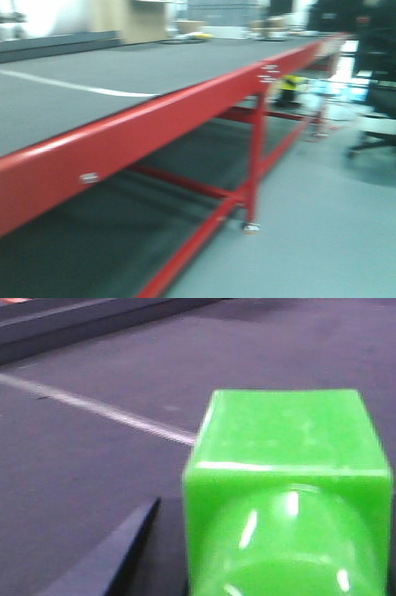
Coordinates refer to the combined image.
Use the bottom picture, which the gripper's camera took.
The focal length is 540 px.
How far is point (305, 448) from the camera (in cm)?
10.0
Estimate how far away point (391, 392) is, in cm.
103.9
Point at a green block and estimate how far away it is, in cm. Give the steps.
Location: (286, 487)
Edges: (185, 526), (390, 526)
Size in the image = 390 - 185 = 205 px
Physical size ≈ 3.5 cm
Depth = focal length * physical size / size in the image = 540 * 3.5 / 205 = 9.2 cm
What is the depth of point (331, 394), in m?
0.128
